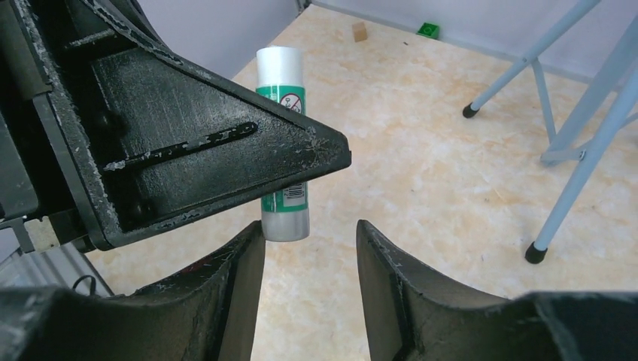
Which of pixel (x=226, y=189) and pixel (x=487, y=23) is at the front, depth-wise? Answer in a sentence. Measured from the camera, the closer of pixel (x=226, y=189) and pixel (x=487, y=23) is pixel (x=226, y=189).
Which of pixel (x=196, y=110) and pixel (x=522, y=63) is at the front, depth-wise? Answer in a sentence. Measured from the camera, the closer of pixel (x=196, y=110) and pixel (x=522, y=63) is pixel (x=196, y=110).
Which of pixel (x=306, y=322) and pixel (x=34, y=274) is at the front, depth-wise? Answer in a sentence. Measured from the camera, the closer of pixel (x=306, y=322) and pixel (x=34, y=274) is pixel (x=306, y=322).
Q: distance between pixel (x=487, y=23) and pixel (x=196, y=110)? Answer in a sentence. The distance from pixel (x=487, y=23) to pixel (x=196, y=110) is 0.636 metres.
